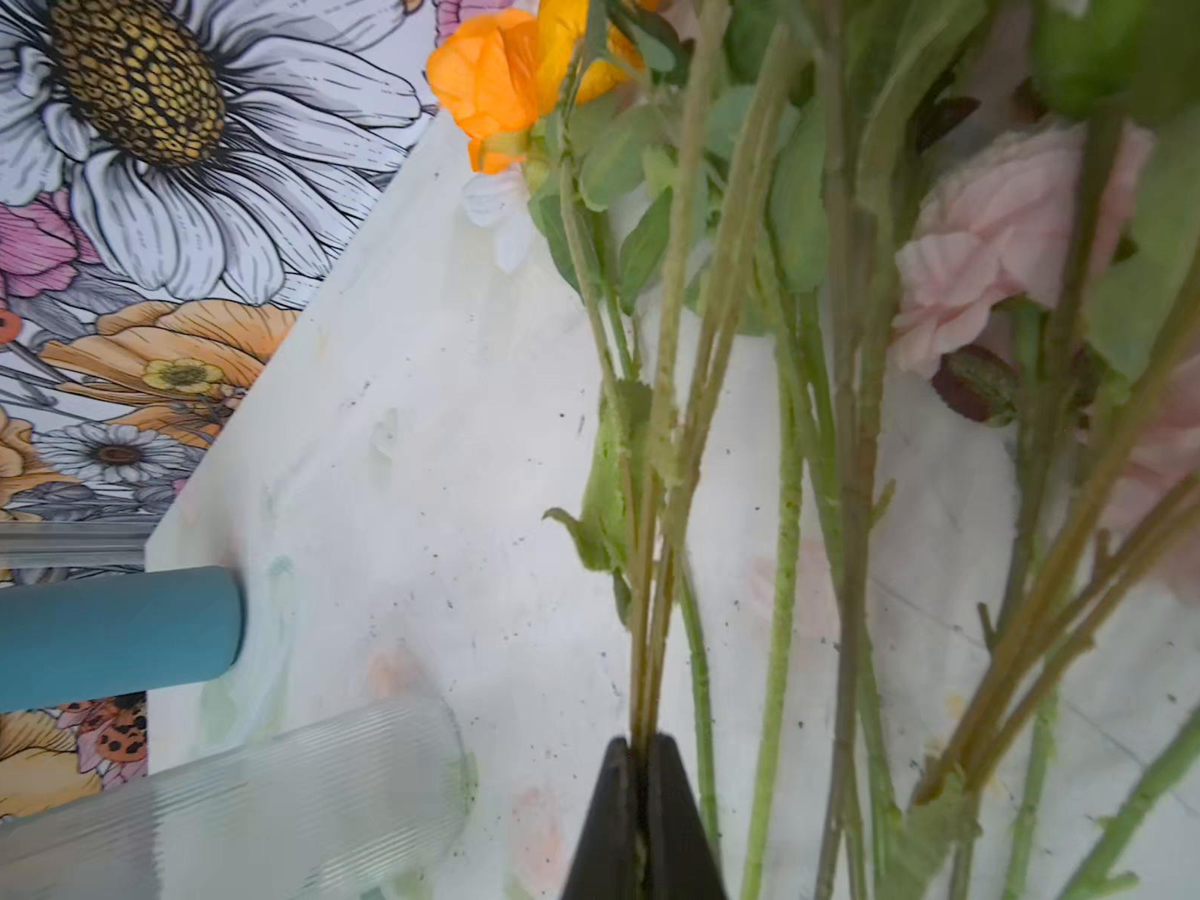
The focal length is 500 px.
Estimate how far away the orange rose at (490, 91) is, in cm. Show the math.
Real size ≈ 5.3 cm
Edge pixels: (434, 92), (536, 91)
Apparent size = √((536 - 434)² + (92 - 91)²) = 102 px
Distance = focal length × real size / apparent size = 500 × 5.3 / 102 = 26.0 cm
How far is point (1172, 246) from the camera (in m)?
0.10
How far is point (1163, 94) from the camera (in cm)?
10.0
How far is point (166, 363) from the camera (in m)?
0.49
